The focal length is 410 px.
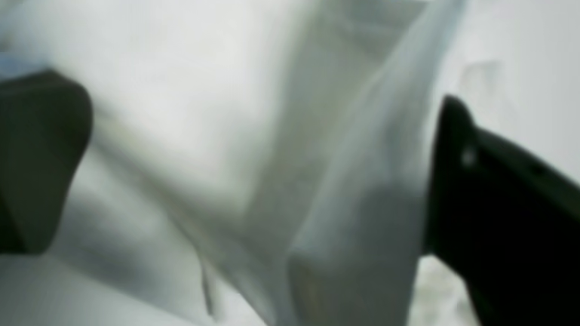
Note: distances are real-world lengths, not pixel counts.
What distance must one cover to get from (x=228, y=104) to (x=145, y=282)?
0.316ft

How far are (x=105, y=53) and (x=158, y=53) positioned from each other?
0.016 meters

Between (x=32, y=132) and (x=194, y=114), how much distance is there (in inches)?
2.41

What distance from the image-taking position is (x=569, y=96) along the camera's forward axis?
216 millimetres

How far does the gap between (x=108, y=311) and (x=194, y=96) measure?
0.114m

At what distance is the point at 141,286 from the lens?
0.584 feet

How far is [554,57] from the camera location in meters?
0.206

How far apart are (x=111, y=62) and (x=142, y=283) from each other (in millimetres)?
105

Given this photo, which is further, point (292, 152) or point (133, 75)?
point (292, 152)

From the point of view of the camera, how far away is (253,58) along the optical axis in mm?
130

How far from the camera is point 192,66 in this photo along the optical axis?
0.404 feet

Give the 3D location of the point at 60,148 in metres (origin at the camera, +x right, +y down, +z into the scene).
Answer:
(-0.047, -0.003, 0.079)

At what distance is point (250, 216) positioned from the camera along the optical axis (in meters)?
0.171

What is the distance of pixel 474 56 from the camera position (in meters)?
0.194

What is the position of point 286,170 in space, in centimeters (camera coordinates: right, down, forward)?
(-0.2, 0.3, 17.4)

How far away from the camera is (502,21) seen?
0.193 m

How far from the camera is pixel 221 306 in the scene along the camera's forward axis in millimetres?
192

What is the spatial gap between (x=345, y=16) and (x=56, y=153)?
5.13 inches

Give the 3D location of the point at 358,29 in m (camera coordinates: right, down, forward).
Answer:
(0.027, -0.055, 0.173)
